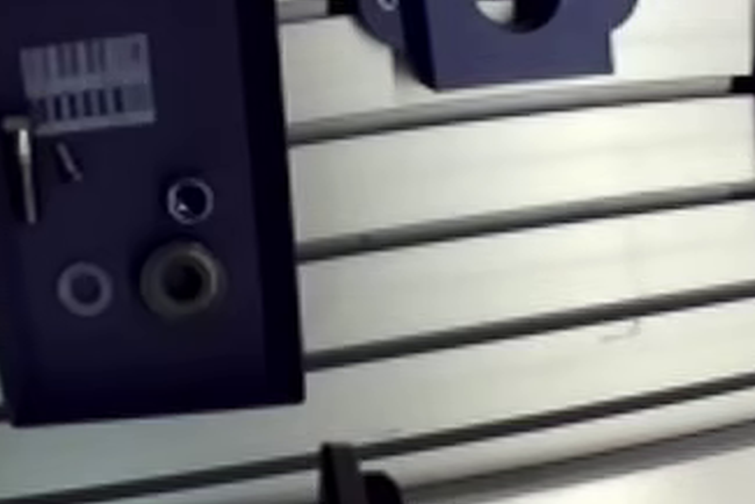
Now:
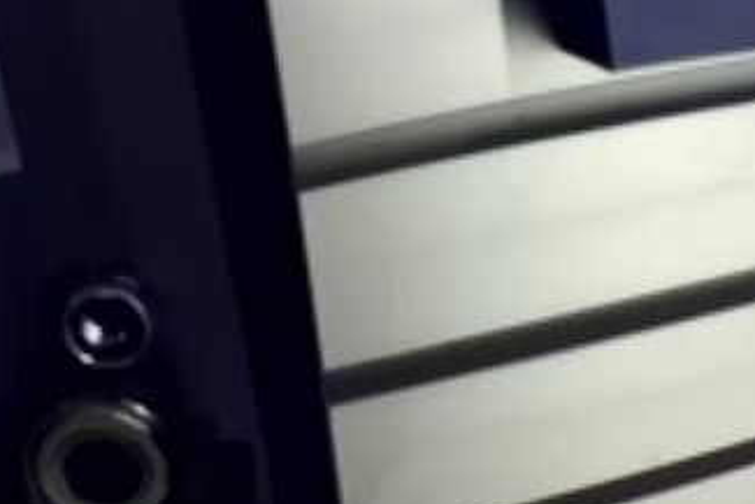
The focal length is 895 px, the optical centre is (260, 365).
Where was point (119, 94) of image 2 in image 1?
[206, 90]
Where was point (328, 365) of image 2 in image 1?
[297, 238]
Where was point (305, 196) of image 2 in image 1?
[290, 150]
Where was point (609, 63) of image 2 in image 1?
[436, 88]
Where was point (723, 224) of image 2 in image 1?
[517, 180]
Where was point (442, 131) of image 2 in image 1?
[362, 122]
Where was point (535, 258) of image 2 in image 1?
[408, 191]
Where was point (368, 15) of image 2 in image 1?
[327, 62]
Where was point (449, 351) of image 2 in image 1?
[362, 240]
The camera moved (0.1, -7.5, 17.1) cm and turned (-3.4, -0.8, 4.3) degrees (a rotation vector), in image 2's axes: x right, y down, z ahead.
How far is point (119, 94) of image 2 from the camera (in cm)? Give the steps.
In image 1: (206, 90)
Lens distortion: too large to triangulate
Depth ≈ 15.7 cm
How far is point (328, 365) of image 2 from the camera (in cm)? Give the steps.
In image 1: (297, 238)
Lens distortion: small
Corrected for the turn = (297, 238) rotated by (3.4, 0.8, -4.3) degrees = (298, 180)
Disparity in y = 180 - 365 = -185 px
Pixels from centre = 180 - 365 = -185 px
Depth = (focal length * move down - pixels from centre * move ahead) / disparity = (895 * (-7.5) - (-185) * 17.1) / (-185) = (-6712.5 - (-3163.5)) / (-185) = -3549 / (-185) = 19.2 cm
